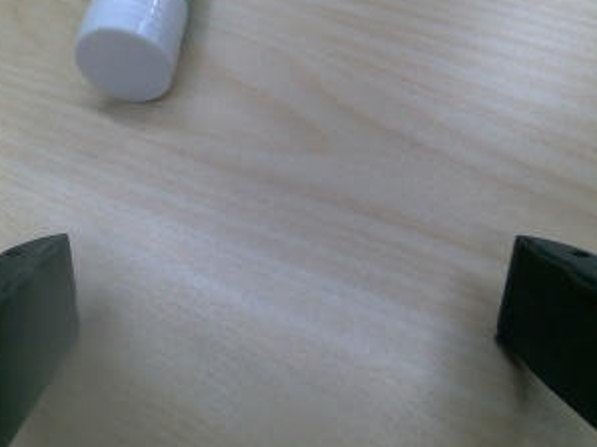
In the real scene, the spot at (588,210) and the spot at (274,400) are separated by 93 mm, point to point.
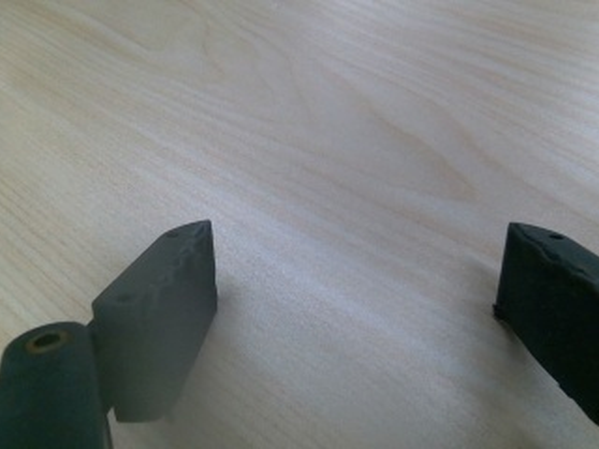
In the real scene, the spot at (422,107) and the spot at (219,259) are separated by 84 mm, point to point.
